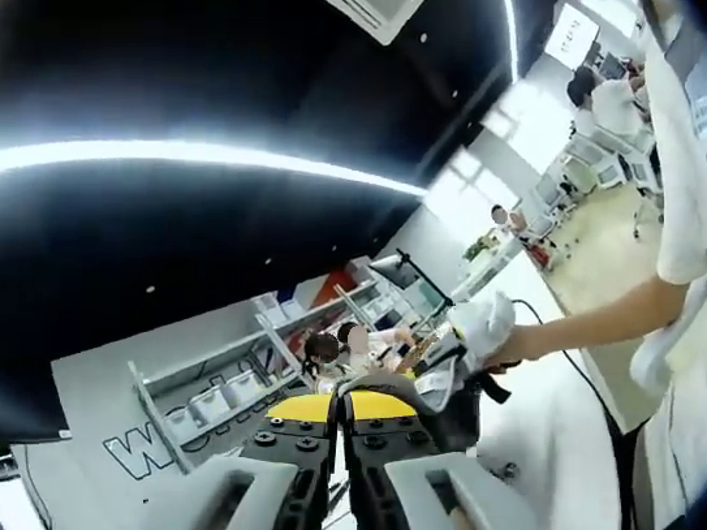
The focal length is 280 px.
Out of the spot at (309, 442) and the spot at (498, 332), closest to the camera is the spot at (309, 442).
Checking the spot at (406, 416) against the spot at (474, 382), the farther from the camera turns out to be the spot at (474, 382).
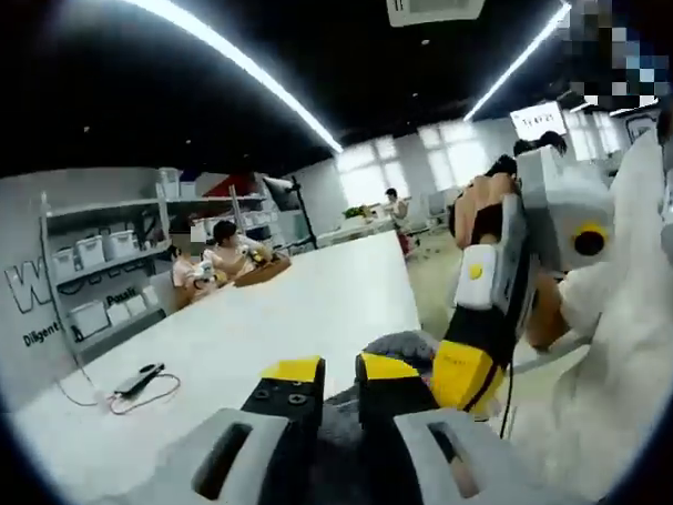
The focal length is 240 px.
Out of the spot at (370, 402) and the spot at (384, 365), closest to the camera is the spot at (370, 402).
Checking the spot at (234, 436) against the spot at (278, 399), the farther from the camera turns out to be the spot at (278, 399).
